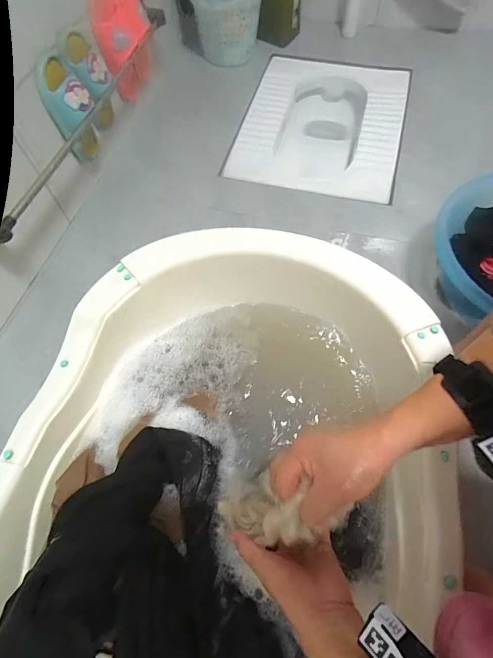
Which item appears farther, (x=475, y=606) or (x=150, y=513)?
(x=150, y=513)

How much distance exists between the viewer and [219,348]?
592mm

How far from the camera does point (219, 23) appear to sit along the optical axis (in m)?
1.05

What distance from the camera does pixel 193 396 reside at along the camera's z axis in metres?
0.54

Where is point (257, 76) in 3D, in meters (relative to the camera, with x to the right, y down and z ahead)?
(0.037, -0.837, 1.207)

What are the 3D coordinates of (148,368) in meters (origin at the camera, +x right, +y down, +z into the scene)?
(-0.153, 0.062, 0.572)

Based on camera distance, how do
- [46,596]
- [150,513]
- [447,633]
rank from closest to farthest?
[447,633] → [46,596] → [150,513]

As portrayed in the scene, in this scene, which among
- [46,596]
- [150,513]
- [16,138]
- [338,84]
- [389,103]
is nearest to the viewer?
[46,596]

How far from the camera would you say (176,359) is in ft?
1.90

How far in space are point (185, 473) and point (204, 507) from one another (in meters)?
0.05

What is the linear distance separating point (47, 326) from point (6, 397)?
15.2 cm

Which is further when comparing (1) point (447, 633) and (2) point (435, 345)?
(2) point (435, 345)

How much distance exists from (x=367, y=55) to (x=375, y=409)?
133.8cm

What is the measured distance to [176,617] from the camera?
409 mm

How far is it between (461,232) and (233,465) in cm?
67.1

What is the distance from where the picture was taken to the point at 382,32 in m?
1.24

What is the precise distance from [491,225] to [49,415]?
32.52 inches

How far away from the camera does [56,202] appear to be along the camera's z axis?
79.7 cm

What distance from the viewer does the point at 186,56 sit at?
1.11m

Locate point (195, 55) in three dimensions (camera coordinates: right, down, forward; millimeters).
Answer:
(-159, -856, 1140)

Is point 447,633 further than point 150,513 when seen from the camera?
No

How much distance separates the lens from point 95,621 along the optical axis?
39.1 cm

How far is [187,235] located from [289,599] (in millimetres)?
478
